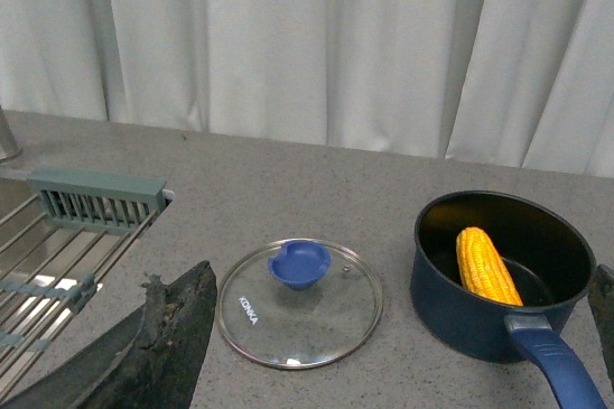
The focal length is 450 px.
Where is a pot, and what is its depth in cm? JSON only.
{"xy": [549, 259], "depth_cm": 47.5}
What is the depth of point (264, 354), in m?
0.403
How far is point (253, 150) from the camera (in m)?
0.719
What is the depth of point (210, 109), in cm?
74.3
